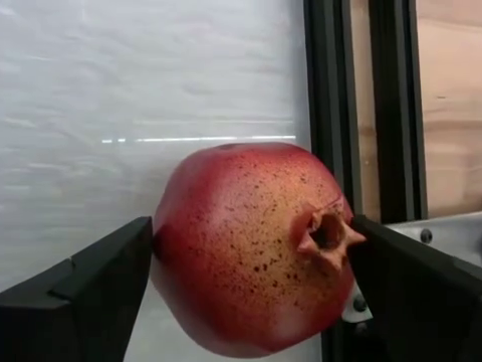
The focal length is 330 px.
Someone told to hand over the left one of the red speckled pomegranate and the crown, as seen in this photo, gives the red speckled pomegranate. Was that wrong?
Answer: no
Reading the image from its right edge, does the crown come later than the red speckled pomegranate?
Answer: no
